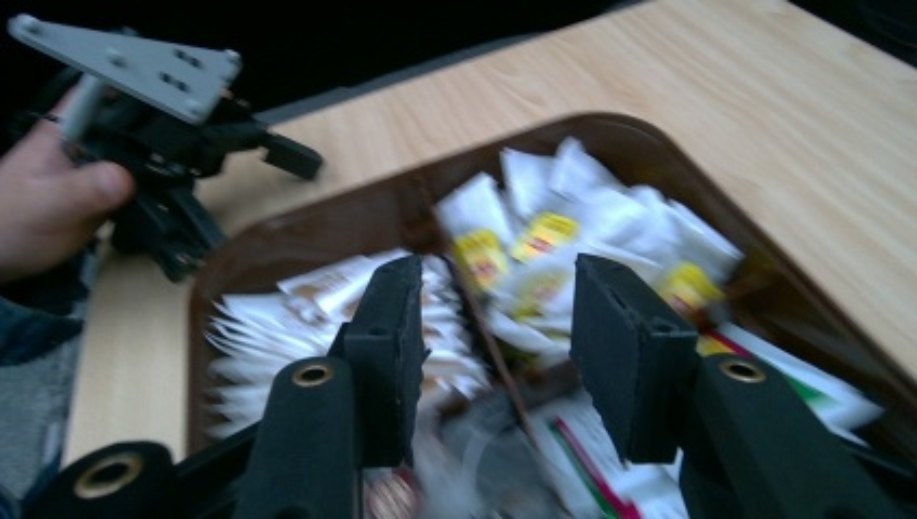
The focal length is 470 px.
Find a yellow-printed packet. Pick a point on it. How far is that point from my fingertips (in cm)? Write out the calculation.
Where the fingertips would meet: at (494, 286), depth ≈ 11.2 cm
Yellow-printed packet: at (552, 230), depth ≈ 23.6 cm
Ahead = object depth - fingertip depth = 23.6 - 11.2 = 12.4 cm
Right of the fingertips ≈ 3.9 cm
Down from the fingertips ≈ -2.1 cm
Total distance = √(ahead² + right² + down²) = √(12.4² + 3.9² + (-2.1)²) = 13.2 cm
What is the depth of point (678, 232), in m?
0.224
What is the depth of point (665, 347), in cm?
7.0
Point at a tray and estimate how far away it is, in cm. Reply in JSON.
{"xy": [377, 219], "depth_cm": 26.8}
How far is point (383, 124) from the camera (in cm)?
38.4
